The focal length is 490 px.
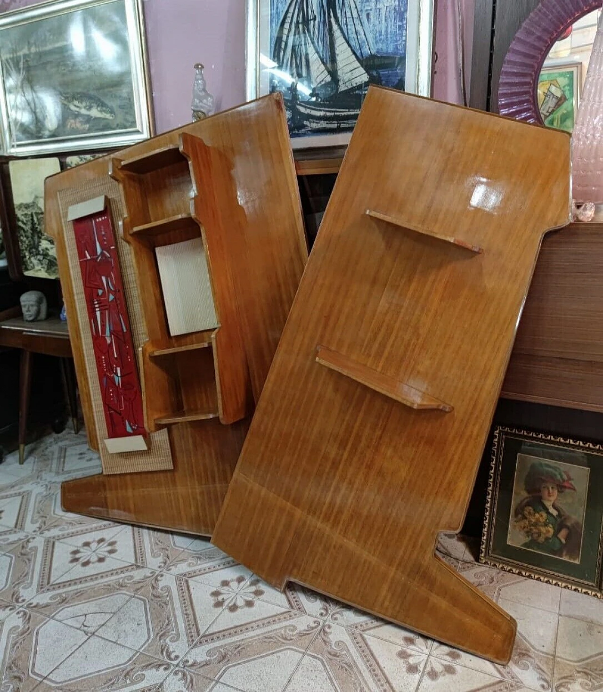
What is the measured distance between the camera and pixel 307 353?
4.61 feet

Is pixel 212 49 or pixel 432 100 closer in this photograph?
pixel 432 100

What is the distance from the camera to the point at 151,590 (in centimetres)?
150

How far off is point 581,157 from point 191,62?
144cm

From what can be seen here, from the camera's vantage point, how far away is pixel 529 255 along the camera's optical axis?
115cm

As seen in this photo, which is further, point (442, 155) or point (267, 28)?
point (267, 28)

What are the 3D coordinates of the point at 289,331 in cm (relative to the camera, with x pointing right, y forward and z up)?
(-3, 143, 4)

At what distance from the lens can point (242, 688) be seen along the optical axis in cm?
118

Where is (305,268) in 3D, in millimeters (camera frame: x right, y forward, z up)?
(11, 1396, 220)

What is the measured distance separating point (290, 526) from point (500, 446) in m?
0.72

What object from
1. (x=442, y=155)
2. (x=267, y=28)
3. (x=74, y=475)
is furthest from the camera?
(x=74, y=475)

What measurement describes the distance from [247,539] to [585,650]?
0.95 m

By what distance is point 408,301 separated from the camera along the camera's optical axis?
4.18 ft

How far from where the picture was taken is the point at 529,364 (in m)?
1.32

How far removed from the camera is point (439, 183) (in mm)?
1210

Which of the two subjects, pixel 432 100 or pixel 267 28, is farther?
pixel 267 28

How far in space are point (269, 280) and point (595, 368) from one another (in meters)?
0.92

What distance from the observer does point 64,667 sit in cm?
127

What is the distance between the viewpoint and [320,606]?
143cm

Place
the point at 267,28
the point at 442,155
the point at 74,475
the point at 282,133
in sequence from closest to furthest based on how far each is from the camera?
the point at 442,155 < the point at 282,133 < the point at 267,28 < the point at 74,475

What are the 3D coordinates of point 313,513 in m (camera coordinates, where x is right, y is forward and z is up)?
(0.03, 1.43, -0.49)

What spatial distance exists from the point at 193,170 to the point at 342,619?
1.34m

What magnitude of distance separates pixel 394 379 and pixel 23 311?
1.84m
